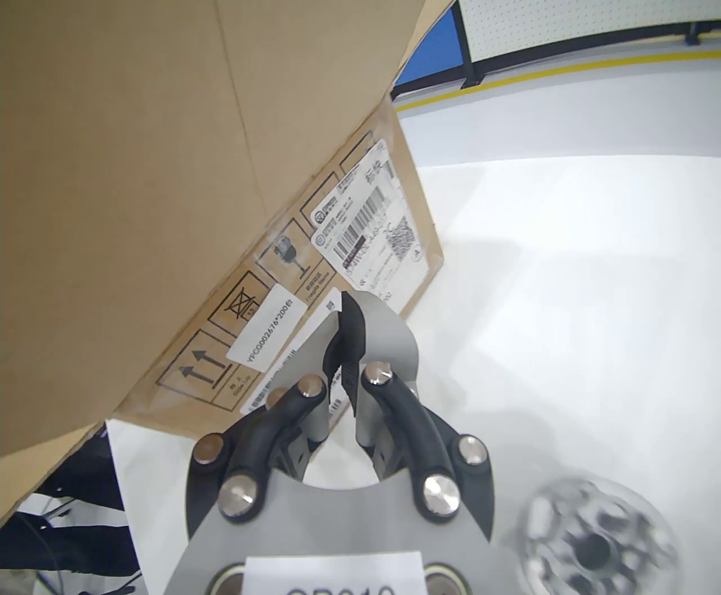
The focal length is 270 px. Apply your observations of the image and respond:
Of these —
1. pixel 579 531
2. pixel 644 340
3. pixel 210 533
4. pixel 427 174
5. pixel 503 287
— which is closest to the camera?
pixel 210 533

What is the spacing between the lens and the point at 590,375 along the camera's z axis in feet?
0.565

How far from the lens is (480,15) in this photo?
1.525 m

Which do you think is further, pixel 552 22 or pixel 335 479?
pixel 552 22

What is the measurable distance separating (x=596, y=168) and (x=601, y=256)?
0.109 m

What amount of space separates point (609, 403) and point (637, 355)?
0.038 meters

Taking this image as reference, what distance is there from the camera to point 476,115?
5.219 ft

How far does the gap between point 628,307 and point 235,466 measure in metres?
0.252

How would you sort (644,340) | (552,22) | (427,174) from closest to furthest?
(644,340) → (427,174) → (552,22)

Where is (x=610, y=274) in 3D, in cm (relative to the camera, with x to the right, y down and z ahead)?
(19.4, -1.6, 19.8)

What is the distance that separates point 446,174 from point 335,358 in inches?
12.95

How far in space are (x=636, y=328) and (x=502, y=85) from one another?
84.34 inches

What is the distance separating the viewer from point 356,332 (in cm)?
10.2

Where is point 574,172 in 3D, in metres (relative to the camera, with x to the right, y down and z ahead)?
(0.219, -0.123, 0.259)

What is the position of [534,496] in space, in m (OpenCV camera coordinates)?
(0.105, 0.117, 0.153)

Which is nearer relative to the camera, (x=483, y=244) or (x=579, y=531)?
(x=579, y=531)

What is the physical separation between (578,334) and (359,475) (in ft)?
0.626

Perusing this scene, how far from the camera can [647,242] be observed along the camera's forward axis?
0.195 meters

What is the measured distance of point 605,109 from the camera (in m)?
1.135

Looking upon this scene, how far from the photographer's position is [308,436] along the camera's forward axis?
3.24 inches

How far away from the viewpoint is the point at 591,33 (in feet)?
4.336

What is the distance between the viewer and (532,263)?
0.233 metres

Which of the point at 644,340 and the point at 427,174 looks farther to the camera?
the point at 427,174
